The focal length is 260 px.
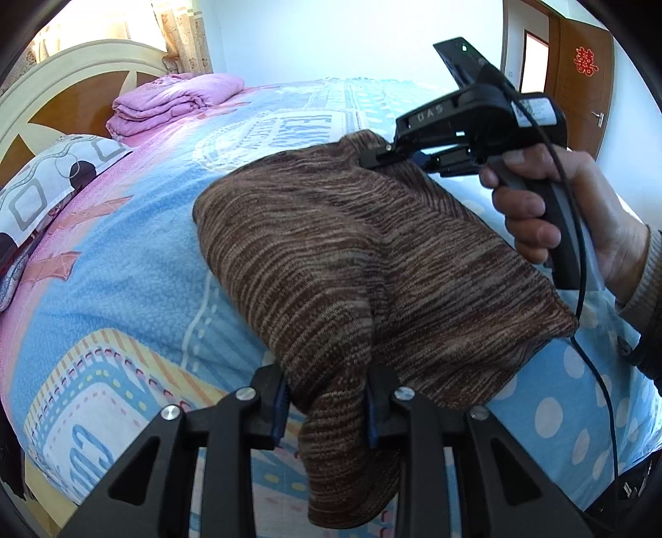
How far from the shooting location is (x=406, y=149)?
16.4 cm

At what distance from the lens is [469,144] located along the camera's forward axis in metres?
0.140

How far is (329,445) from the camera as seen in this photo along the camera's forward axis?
0.252 ft

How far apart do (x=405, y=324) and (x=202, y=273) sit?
6.29 inches

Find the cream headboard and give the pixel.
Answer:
[62,70]

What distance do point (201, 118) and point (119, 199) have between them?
0.453 meters

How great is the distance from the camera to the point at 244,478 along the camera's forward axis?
45mm

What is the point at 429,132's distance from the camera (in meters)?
0.129

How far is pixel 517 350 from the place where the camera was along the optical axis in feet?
0.356

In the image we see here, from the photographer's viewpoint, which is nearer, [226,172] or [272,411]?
[272,411]

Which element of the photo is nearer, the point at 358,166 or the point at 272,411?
the point at 272,411

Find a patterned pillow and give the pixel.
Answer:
(46,181)

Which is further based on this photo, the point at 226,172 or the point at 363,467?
the point at 226,172

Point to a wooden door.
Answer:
(579, 83)

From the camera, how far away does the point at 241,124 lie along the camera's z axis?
47.0 centimetres

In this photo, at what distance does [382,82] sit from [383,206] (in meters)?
1.234

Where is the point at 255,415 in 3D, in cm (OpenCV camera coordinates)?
(-2.2, 4.3, 7.2)

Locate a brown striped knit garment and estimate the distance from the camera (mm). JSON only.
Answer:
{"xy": [351, 265], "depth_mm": 115}

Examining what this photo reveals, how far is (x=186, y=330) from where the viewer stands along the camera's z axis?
6.15 inches

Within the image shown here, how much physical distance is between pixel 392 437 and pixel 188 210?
0.289m

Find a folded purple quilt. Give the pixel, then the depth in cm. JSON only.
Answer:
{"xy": [173, 100], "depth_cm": 63.1}

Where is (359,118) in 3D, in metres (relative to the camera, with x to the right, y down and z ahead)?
(0.079, -0.351, 0.456)
